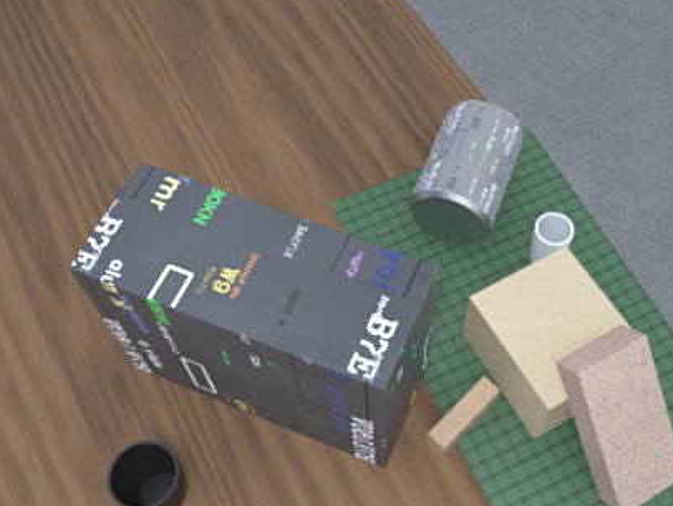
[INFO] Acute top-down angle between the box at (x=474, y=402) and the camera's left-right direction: 44°
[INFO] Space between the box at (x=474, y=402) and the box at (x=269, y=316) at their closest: 2.2 cm
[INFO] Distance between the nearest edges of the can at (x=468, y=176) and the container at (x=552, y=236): 3.4 cm
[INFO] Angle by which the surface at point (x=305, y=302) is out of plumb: 90°
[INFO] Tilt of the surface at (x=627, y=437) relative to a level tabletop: 47°
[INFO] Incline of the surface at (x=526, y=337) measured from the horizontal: 0°
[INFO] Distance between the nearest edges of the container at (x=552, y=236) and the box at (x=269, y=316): 13.5 cm
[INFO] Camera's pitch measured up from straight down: 31°
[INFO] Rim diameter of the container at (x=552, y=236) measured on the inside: 2.9 cm
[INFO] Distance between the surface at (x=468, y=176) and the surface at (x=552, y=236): 10.2 cm
